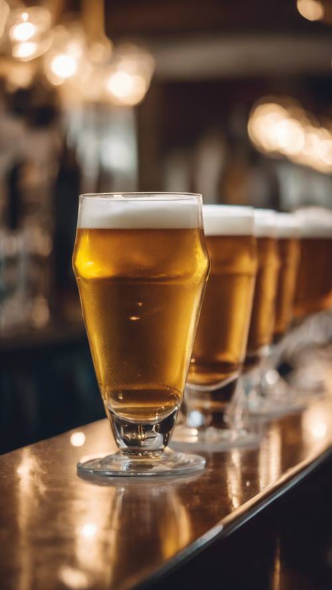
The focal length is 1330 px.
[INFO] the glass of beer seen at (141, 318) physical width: 7 centimeters
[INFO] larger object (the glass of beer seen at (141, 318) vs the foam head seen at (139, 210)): The glass of beer
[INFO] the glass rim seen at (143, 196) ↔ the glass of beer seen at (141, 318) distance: 7 centimeters
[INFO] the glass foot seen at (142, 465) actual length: 8 centimeters
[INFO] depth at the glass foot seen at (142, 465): 78 centimeters
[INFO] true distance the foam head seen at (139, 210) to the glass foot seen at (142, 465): 15 centimeters
